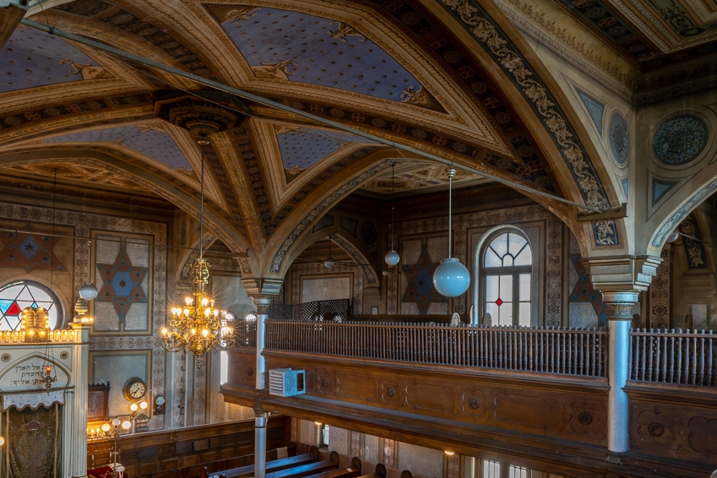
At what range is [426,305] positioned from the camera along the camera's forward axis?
1388cm

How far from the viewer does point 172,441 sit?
13754mm

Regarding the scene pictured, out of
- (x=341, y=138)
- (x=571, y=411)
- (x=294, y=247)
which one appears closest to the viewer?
(x=571, y=411)

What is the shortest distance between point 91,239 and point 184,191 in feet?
14.1

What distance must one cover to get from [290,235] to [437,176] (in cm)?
349

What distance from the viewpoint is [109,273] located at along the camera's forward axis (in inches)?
558

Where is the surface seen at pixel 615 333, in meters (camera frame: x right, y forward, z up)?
(3.11, 7.14, -1.17)

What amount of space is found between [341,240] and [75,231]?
635 centimetres

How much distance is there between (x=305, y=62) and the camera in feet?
22.3

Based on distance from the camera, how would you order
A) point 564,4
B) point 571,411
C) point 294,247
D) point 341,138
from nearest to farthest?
point 564,4, point 571,411, point 341,138, point 294,247

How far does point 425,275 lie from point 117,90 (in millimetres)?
8499

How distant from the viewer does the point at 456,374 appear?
8.43 metres

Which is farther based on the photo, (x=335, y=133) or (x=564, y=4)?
(x=335, y=133)

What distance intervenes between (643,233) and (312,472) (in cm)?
905

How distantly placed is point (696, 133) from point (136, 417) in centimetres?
1302

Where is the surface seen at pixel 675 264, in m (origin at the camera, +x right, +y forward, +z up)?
(5.96, 11.27, -0.53)

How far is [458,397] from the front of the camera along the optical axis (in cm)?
841

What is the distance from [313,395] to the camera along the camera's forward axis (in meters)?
10.6

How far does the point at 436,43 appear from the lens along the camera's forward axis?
608 centimetres

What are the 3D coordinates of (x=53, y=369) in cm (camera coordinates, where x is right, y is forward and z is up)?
(-663, 1217, -284)

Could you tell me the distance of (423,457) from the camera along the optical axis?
13.0m

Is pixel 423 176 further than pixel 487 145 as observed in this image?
Yes

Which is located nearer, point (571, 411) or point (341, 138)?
point (571, 411)
